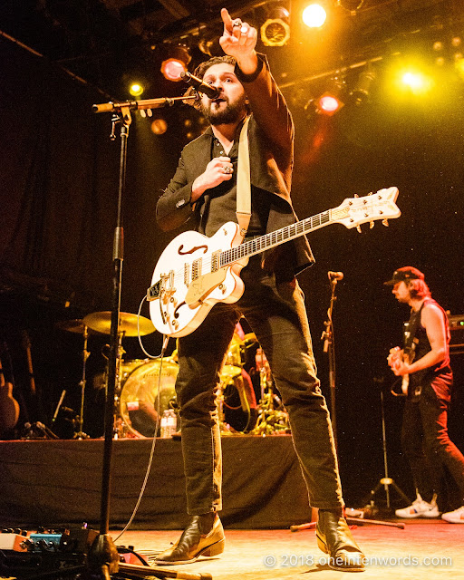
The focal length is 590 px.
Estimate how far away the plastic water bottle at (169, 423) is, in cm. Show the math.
Edge pixels: (169, 408), (169, 437)
Actual size parallel to the image plane ≈ 29.0 cm
Apparent size = 437 − 408 = 29 px
Depth = focal length × actual size ÷ apparent size = 590 × 29.0 ÷ 29 = 590.0 cm
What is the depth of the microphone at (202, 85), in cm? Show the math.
Edge pixels: (180, 73), (218, 96)
Actual size parallel to the image plane ≈ 19.5 cm
Apparent size = √((218 − 180)² + (96 − 73)²) = 44 px
Depth = focal length × actual size ÷ apparent size = 590 × 19.5 ÷ 44 = 261.5 cm
